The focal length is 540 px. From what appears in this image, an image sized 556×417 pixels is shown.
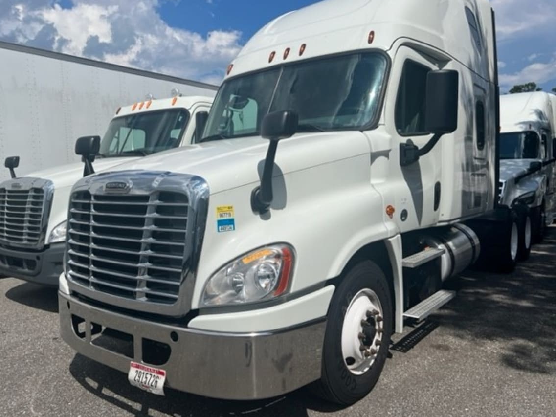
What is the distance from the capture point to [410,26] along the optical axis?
474 centimetres

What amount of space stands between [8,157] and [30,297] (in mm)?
2434

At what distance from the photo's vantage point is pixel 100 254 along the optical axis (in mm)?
3592

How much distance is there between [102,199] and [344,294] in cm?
173

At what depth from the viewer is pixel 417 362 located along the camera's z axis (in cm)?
458

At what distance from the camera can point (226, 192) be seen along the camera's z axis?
10.5 feet

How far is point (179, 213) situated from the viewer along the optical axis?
3.15 metres

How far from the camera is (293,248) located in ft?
10.4

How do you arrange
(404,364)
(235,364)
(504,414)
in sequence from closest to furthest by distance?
1. (235,364)
2. (504,414)
3. (404,364)

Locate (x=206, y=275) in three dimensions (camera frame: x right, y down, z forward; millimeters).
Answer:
(-412, 389, 3083)

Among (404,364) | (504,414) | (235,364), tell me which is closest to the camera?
(235,364)

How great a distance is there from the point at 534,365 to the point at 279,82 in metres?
3.27

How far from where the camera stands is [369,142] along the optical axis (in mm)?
4105

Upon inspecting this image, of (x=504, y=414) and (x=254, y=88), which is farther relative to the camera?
(x=254, y=88)

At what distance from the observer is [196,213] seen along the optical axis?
309 cm

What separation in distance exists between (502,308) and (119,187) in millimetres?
4755

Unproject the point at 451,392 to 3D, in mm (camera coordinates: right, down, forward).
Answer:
(1302, 1379, 4004)

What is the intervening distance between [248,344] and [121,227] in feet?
3.71

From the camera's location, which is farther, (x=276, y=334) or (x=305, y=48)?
(x=305, y=48)

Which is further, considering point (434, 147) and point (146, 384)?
point (434, 147)

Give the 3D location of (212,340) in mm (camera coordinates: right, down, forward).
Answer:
(-366, 741, 3008)

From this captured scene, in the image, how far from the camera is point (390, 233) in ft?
13.3

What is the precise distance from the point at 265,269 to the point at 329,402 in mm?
1258
